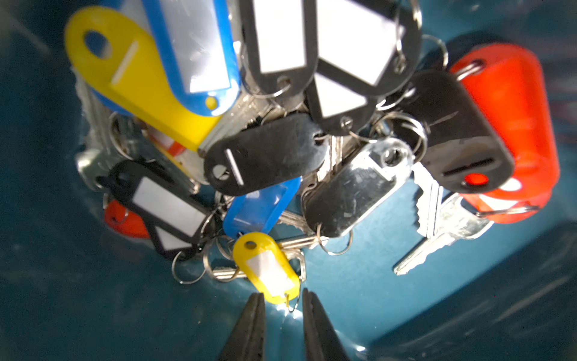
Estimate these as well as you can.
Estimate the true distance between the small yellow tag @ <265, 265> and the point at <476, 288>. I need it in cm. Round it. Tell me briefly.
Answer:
approx 11 cm
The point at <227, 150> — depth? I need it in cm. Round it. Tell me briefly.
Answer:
8 cm.
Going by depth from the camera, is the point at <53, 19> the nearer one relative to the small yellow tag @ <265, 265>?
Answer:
Yes.
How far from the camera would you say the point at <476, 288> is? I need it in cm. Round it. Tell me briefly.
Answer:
Somewhere near 11 cm.
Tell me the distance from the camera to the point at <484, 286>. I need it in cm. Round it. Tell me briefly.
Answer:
11 cm from the camera.
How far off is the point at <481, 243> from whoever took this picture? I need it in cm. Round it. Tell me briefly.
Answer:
The point at <481, 243> sits about 10 cm away.
